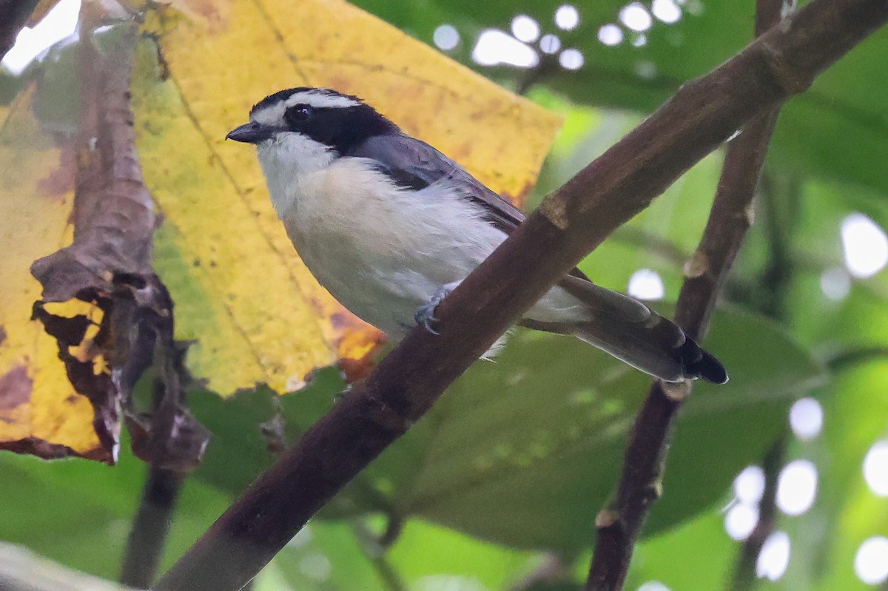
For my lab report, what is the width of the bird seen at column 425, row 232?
Approximately 45mm.
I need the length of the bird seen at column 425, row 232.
Approximately 137mm.
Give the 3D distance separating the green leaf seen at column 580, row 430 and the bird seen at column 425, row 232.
Approximately 67mm.
